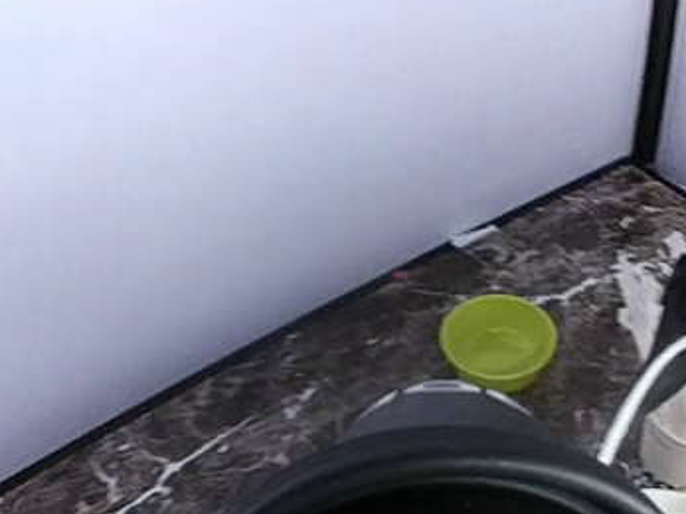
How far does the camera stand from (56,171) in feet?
1.873

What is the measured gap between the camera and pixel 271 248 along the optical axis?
73.9 centimetres

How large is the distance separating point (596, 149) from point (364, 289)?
0.413m

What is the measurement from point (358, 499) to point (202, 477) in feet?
1.980

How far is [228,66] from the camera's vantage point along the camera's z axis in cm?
61.0

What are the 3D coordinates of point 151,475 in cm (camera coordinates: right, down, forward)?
(-20.0, 21.6, 65.0)

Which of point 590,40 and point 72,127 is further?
point 590,40

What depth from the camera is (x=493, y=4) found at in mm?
717

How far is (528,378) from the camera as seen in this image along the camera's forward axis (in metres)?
0.625

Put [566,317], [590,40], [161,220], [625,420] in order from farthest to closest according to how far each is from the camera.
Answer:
[590,40] → [566,317] → [161,220] → [625,420]

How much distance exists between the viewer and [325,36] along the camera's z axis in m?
0.643

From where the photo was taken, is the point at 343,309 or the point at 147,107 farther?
the point at 343,309

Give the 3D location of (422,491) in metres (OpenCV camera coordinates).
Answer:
(0.010, 0.029, 0.082)

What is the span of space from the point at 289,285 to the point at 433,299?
167 mm

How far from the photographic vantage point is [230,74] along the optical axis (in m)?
0.615

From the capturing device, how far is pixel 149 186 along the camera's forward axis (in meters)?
0.629

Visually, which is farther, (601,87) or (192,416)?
(601,87)

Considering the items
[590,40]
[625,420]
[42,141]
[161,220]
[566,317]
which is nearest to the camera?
[625,420]

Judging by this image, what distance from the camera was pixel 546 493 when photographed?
80 mm

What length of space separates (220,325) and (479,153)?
0.373m

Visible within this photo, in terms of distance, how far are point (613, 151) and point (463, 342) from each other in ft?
1.533

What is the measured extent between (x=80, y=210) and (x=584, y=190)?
65.2 cm

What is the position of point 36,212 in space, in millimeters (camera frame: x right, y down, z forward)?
(-280, -46, 580)
